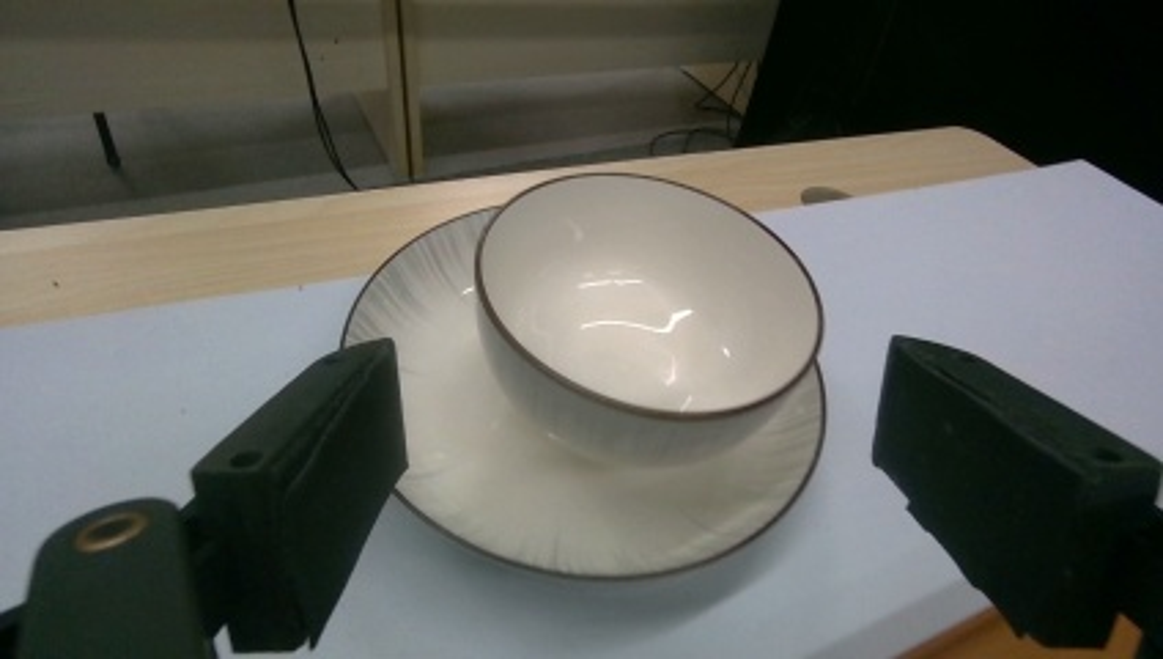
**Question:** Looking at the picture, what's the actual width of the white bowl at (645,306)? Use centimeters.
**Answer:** Close to 10.8 cm.

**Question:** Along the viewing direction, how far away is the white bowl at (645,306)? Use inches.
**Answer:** Around 9.4 in.

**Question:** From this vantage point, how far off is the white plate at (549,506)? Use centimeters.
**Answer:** Roughly 20.6 cm from the viewpoint.

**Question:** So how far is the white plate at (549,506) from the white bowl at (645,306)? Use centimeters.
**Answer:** Somewhere around 8.6 cm.

